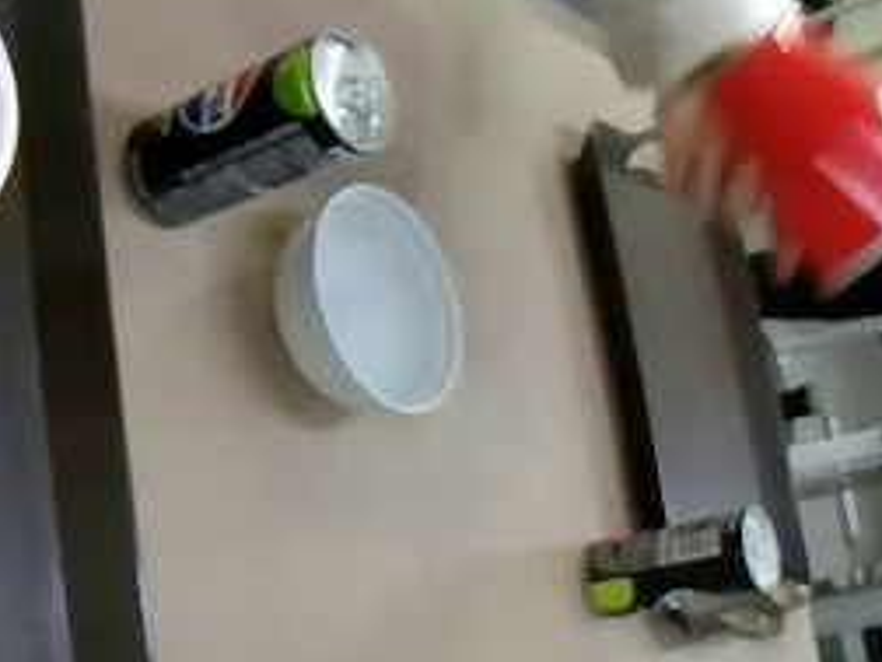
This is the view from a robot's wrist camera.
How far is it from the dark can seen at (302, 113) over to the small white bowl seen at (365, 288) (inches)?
6.4 in.
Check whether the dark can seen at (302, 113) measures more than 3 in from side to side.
No.
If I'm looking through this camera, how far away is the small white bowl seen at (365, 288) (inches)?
24.9 in.
